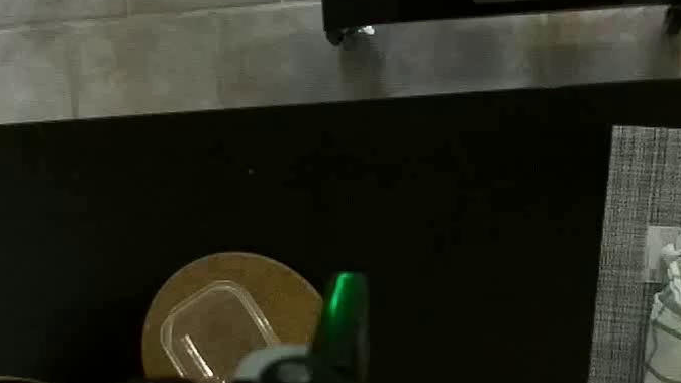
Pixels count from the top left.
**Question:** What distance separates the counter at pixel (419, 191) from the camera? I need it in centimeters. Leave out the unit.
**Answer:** 59.7

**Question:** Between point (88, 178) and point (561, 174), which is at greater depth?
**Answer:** point (88, 178)

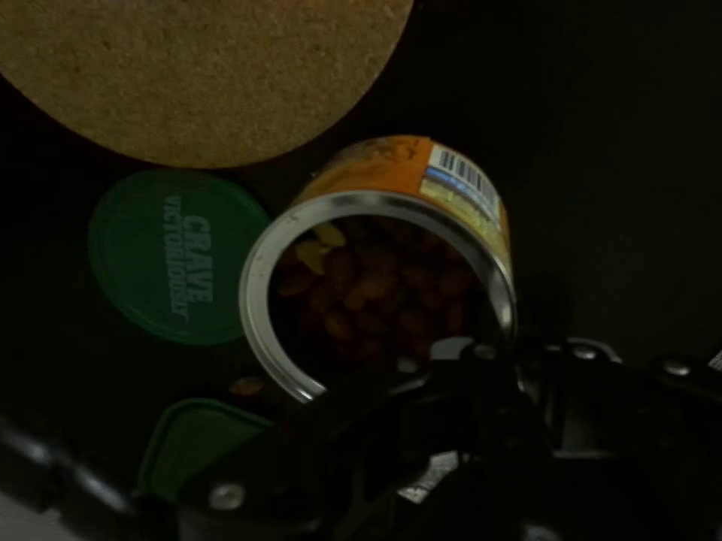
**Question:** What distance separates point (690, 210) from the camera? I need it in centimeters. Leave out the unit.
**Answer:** 22.3

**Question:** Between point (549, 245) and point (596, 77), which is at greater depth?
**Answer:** point (549, 245)

